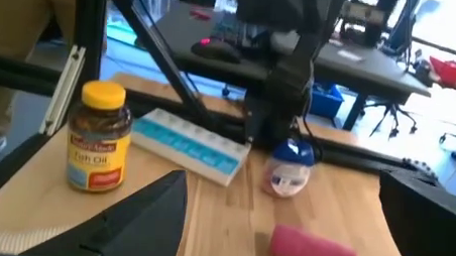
the red roll at (309, 251) vertical displacement from gripper boresight, wrist camera - 236 millimeters down
gripper approach distance the cap at (103, 92) - 275 millimeters
sideways alignment to the red roll at (309, 251) - 53 millimeters to the right
hand lateral shift for the cap at (103, 92) - 193 millimeters to the left
